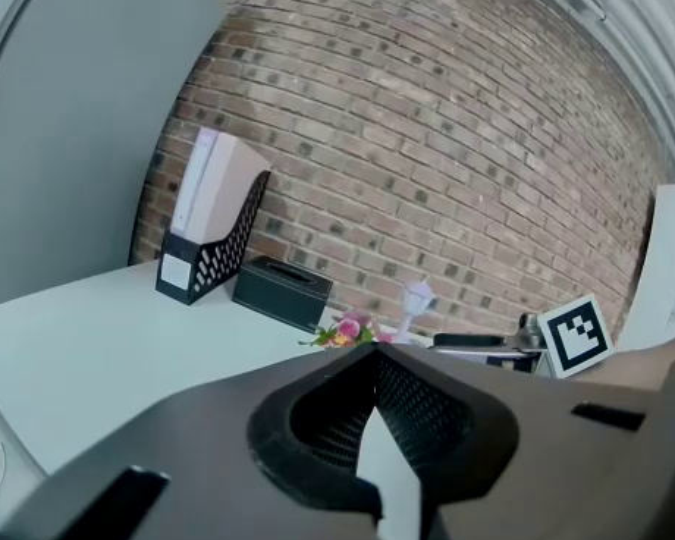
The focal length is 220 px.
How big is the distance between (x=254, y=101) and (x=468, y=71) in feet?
2.371

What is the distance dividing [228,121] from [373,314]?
29.80 inches

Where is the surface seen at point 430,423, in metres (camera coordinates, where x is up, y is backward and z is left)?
(-0.057, -0.071, -0.031)

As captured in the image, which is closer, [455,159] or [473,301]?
[455,159]

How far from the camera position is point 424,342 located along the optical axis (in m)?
0.654

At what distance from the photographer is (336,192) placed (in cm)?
60.6

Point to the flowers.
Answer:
(347, 329)

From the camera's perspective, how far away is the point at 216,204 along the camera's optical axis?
39.0cm

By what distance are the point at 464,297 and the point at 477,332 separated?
0.163 metres

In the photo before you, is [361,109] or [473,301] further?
[473,301]

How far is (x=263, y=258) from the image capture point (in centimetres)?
57.4

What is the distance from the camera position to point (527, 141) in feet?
1.712

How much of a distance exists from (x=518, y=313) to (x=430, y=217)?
53.8cm

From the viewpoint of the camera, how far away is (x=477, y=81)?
0.479 m

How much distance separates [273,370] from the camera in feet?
0.296

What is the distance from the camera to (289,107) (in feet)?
1.789

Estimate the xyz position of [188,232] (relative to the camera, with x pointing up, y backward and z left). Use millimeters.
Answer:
(62, -389, 287)
